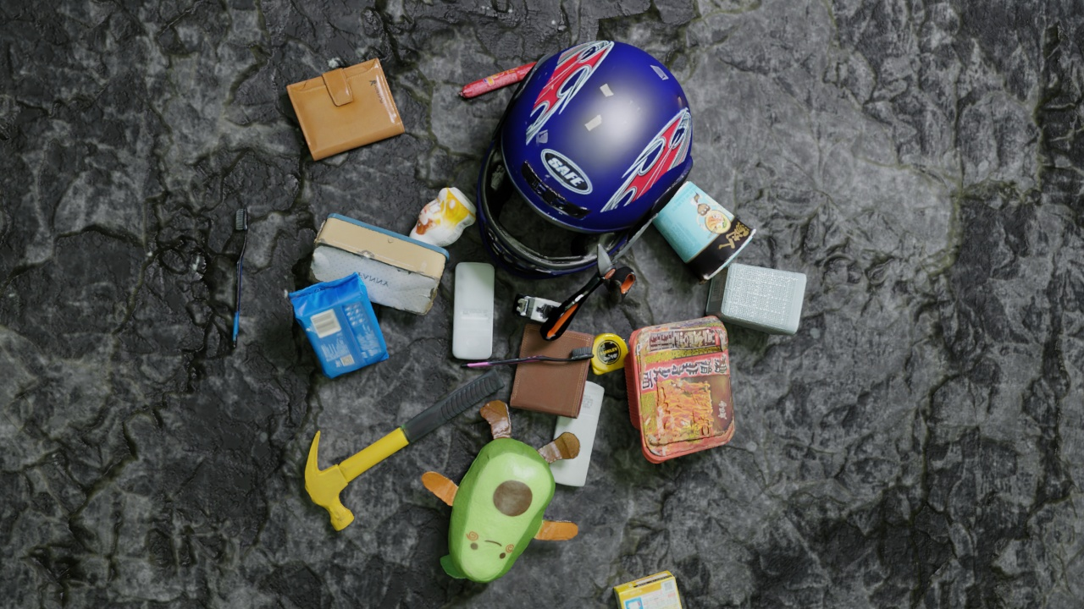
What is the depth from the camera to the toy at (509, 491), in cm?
105.8
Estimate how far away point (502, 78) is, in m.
1.090
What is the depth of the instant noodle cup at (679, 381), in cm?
109.2
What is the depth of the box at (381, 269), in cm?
102.8
